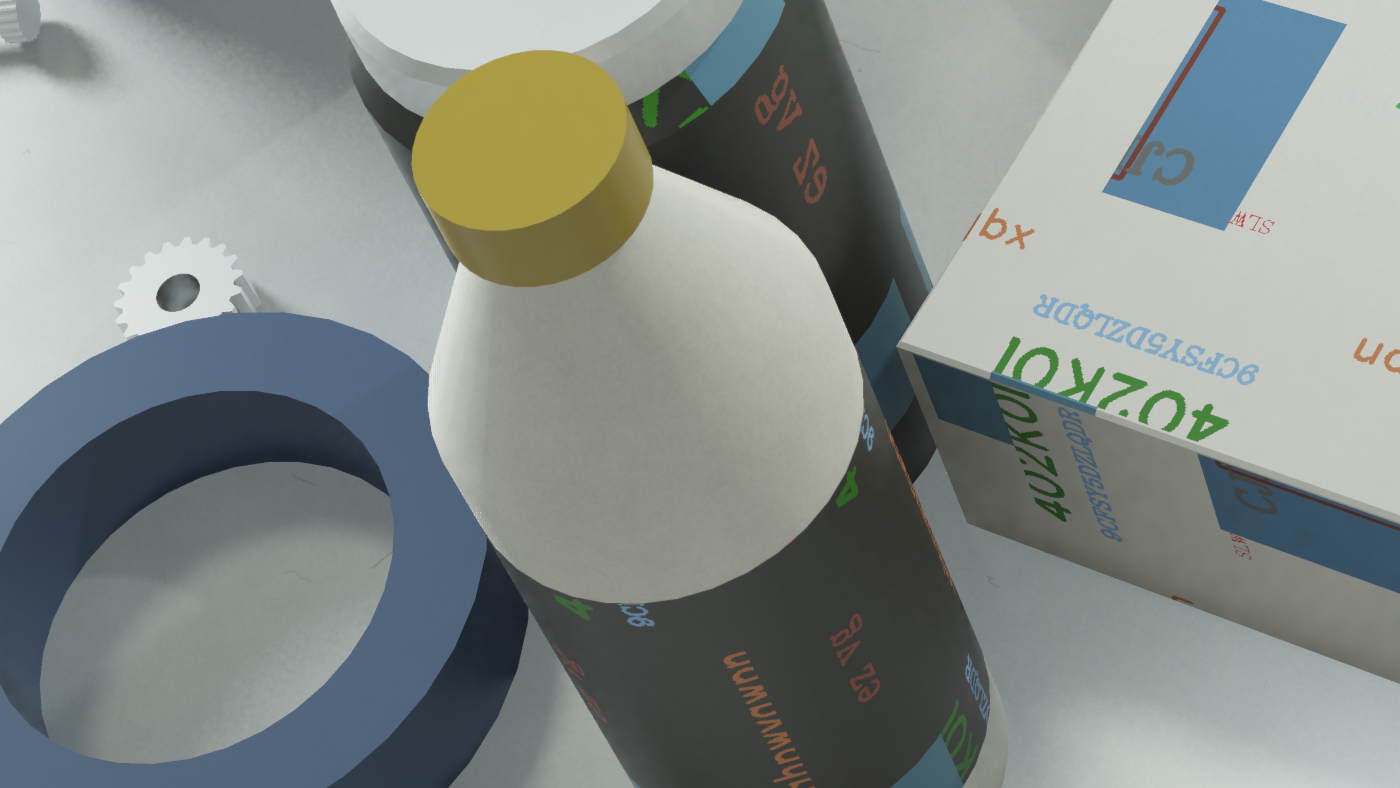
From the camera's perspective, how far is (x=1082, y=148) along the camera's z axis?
0.649 meters

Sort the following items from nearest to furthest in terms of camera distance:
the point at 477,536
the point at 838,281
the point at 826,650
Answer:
the point at 826,650 < the point at 838,281 < the point at 477,536

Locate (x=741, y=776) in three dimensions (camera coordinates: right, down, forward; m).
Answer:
(0.006, 0.059, 0.605)

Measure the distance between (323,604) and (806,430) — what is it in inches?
7.07

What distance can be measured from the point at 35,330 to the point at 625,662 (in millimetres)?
224

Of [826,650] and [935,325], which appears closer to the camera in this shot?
[826,650]

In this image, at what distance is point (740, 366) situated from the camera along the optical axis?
1.788 ft

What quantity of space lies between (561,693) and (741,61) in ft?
0.465

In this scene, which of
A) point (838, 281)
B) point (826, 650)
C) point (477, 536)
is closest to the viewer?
point (826, 650)

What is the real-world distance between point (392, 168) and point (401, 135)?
6.38 inches

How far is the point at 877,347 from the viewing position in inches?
25.75

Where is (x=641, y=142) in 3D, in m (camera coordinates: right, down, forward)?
(-0.008, -0.034, 0.529)

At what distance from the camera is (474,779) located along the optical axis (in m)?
0.680

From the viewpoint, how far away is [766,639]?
0.576 m

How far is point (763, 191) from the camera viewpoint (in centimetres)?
60.9

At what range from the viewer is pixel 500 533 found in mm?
564

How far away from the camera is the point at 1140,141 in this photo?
64.6 cm

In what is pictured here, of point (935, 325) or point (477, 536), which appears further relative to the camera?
point (477, 536)

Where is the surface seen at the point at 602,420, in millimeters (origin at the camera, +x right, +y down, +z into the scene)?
(-13, 4, 541)

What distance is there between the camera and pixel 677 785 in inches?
24.19

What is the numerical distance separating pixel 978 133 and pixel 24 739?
0.205m

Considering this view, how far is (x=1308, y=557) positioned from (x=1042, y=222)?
7.0cm
